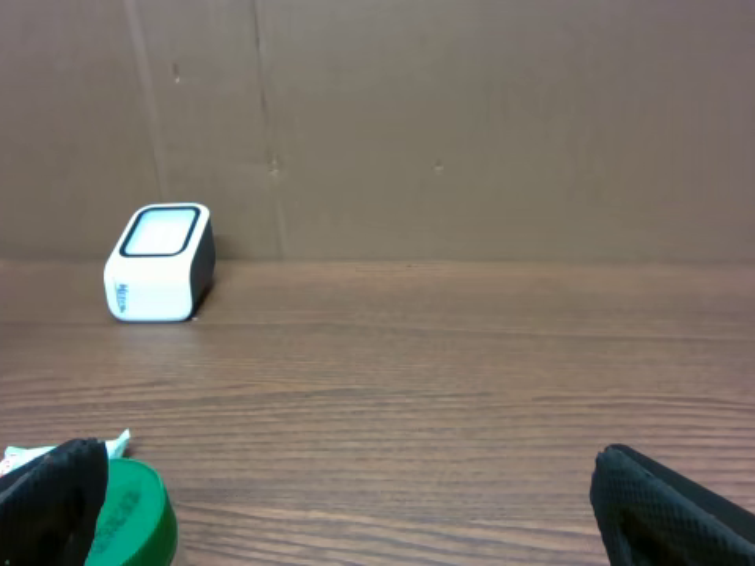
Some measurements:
how much sideways and how much vertical for the gripper to target the green-lidded jar
[cm] Count right and up as positive. [-8.7, -10.3]
What forward distance along the gripper's pointing direction separates the fingertips from the green-lidded jar in cm? 7.5
